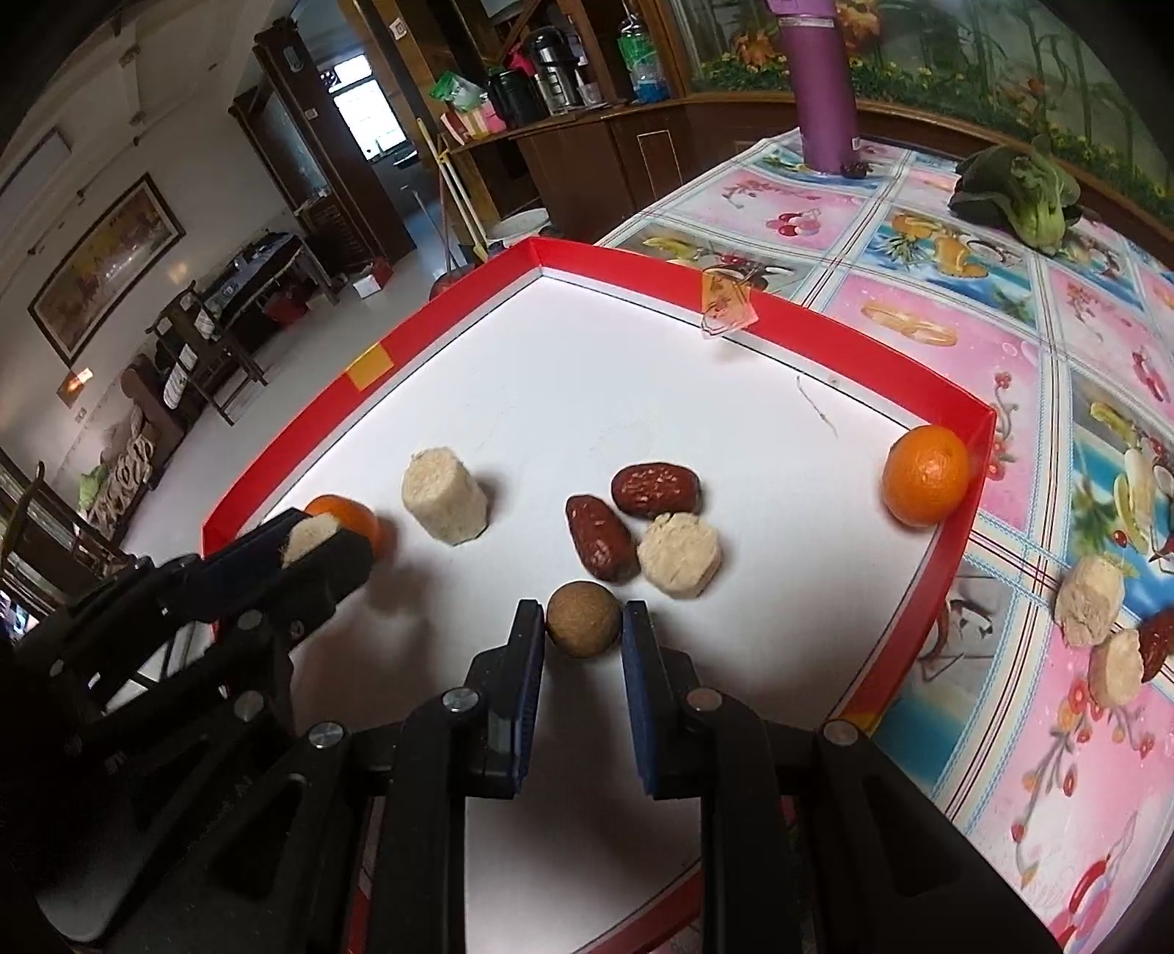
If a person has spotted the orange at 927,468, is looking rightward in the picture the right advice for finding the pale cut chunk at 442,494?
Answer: No
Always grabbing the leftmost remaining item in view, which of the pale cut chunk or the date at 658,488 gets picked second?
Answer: The date
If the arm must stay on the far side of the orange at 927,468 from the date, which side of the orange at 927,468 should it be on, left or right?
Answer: Right
